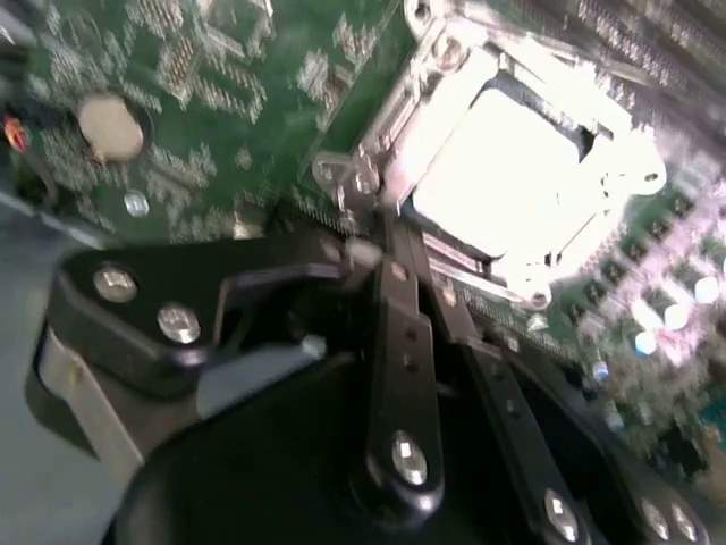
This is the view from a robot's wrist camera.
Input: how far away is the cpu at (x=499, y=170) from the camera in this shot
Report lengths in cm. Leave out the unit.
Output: 14.3
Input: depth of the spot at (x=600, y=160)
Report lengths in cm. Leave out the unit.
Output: 14.2
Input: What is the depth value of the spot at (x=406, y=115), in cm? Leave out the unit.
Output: 13.8
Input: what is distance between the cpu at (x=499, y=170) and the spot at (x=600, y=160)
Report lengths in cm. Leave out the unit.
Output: 3.2
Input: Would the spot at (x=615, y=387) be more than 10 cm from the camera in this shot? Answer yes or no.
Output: Yes
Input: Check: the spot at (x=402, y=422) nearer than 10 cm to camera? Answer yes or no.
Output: Yes
